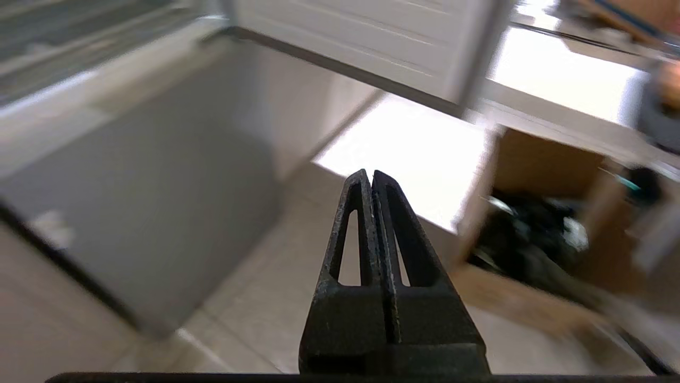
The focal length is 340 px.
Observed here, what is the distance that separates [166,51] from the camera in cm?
53.6

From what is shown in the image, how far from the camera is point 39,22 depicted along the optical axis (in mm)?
423

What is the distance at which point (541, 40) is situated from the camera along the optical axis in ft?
2.401

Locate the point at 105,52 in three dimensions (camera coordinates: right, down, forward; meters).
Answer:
(-0.335, -0.196, 0.486)

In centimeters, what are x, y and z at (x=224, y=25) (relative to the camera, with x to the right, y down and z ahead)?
(-19.2, -27.4, 56.9)

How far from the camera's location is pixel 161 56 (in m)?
0.535

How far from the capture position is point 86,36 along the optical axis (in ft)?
1.510

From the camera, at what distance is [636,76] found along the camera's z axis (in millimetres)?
658

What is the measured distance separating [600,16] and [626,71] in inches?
7.43

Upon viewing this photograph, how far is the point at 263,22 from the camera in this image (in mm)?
602

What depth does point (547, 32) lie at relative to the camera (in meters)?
0.757

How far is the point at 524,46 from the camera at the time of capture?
2.415 ft

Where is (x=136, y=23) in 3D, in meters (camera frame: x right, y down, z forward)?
(-0.290, -0.237, 0.487)
